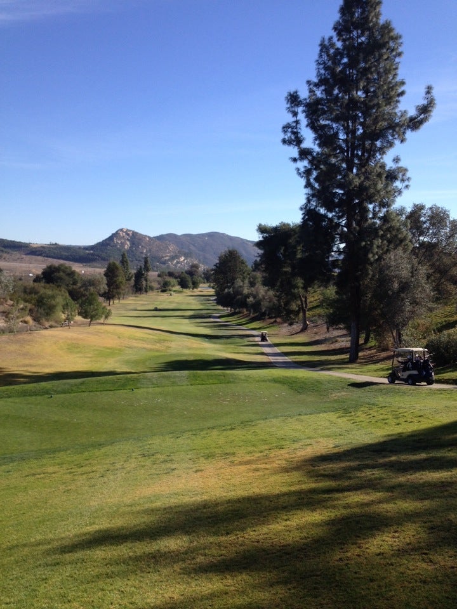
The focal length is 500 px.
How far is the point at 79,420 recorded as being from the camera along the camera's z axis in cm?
1975

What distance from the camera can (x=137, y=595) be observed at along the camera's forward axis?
219 inches

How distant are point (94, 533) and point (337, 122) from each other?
112 feet

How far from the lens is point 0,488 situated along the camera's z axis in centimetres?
1184

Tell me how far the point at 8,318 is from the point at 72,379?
25813 millimetres

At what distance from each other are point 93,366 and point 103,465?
24912 mm

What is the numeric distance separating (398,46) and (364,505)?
36387 millimetres

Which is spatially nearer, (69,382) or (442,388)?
(442,388)

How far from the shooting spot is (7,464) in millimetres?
14336

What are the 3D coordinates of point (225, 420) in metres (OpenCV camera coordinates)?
(-0.13, 4.38, 18.80)

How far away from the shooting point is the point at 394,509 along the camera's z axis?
22.8 ft

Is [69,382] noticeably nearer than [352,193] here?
Yes

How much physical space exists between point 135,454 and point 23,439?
5.44 meters

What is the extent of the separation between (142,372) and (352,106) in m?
23.8

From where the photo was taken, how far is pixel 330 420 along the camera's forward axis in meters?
16.8

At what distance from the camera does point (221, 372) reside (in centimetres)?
2966

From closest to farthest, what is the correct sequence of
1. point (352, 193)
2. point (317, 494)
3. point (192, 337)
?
point (317, 494), point (352, 193), point (192, 337)

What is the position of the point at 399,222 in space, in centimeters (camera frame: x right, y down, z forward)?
(1245, -594, 3616)

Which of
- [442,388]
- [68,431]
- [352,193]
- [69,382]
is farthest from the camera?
[352,193]

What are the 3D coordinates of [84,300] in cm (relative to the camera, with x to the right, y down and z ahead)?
(-1731, -49, 5953)

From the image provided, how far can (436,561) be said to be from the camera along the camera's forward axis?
5359mm

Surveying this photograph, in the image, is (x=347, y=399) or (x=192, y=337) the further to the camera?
(x=192, y=337)

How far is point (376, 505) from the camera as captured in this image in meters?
7.19
